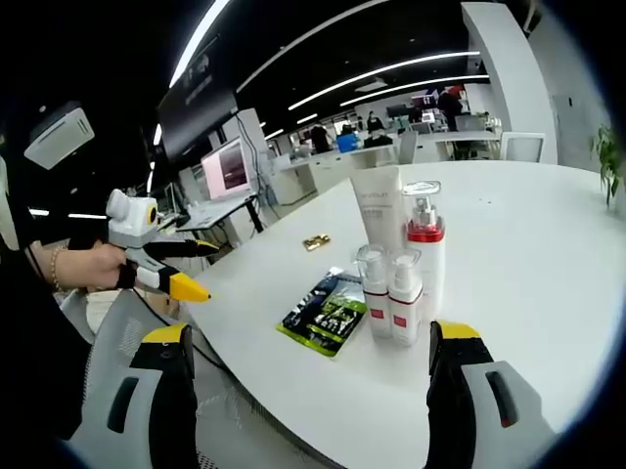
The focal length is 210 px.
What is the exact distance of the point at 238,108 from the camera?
0.545 metres

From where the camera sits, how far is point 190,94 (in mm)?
591

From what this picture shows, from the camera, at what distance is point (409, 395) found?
143 millimetres

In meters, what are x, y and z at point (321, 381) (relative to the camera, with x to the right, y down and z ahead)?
(0.013, 0.168, 0.195)

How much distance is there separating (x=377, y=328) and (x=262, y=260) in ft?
1.260

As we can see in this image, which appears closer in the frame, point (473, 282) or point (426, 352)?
point (426, 352)

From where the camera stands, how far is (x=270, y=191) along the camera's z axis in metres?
4.132

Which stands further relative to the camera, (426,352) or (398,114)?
(398,114)

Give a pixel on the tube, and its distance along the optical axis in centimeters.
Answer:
(377, 210), 20.4 centimeters

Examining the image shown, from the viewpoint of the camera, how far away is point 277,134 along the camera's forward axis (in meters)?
5.070

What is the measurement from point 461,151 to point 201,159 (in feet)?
11.054

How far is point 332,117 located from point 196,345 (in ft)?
19.098

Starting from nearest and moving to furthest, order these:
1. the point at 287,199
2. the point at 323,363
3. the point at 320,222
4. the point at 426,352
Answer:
the point at 426,352 < the point at 323,363 < the point at 320,222 < the point at 287,199

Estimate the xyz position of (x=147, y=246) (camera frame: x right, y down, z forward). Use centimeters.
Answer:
(-24.8, 1.7, 24.5)

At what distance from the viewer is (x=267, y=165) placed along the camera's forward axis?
13.049ft

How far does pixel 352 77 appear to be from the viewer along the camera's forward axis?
149.20 inches

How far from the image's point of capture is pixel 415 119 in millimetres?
3953

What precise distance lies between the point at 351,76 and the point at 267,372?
17.682 ft
